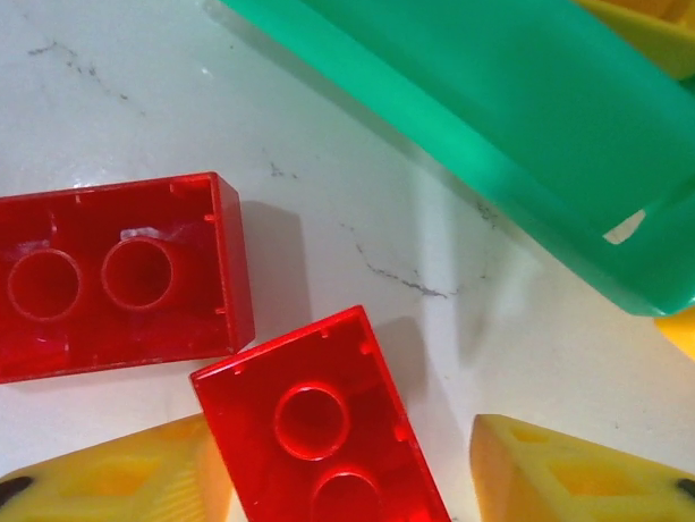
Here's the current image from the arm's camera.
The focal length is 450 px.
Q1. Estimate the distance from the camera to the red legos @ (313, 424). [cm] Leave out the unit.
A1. 7.5

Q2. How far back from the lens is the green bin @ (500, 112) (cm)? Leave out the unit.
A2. 6.5

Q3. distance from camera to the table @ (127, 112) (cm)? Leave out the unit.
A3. 10.0

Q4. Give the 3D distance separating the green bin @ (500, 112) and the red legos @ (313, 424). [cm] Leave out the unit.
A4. 5.7

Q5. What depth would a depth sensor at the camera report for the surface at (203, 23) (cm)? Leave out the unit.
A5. 10.1

